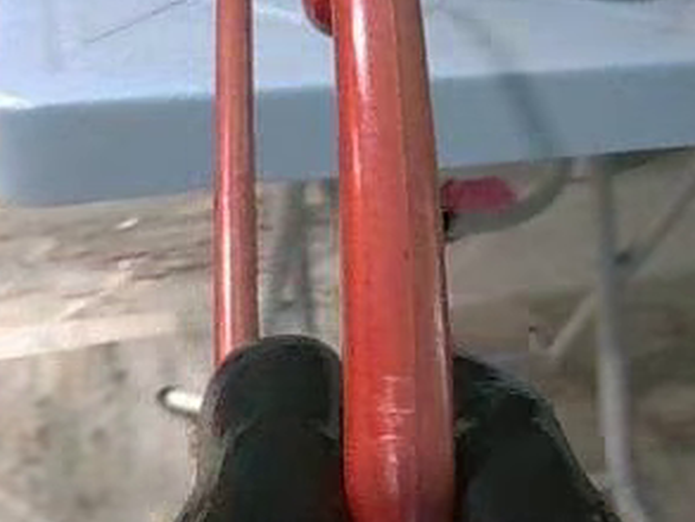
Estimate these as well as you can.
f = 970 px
> Tell me the distance from the viewpoint to the spot at 373,15. In m, please. Return JSON.
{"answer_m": 0.093}
> How far into the scene is the spot at 575,5, counting from the camera? In m, please. Return JSON.
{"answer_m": 0.498}
> Work out whether the spot at 508,511 or the spot at 352,62 is the more distant one. Return JSON.
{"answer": "spot at 352,62"}
> Which one is less deep in the scene, the spot at 651,69 or the spot at 281,342? Return JSON.
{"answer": "spot at 281,342"}
> Depth estimate for the spot at 447,409, please. In m, please. Return JSON.
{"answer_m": 0.072}
